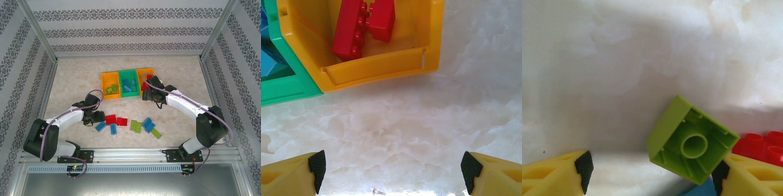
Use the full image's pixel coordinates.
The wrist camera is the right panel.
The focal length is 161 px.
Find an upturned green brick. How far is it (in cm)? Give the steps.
Position in the image: (691, 144)
Opposite edges: (656, 122), (717, 164)
Size in pixels = √((717 - 656)² + (164 - 122)²) = 74 px
Real size ≈ 3.7 cm
Distance = focal length · real size / size in pixels = 161 · 3.7 / 74 = 8.1 cm
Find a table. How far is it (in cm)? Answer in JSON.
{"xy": [603, 61], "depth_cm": 8.0}
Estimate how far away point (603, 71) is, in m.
0.08
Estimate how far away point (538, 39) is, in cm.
7.3
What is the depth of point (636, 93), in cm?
8.7
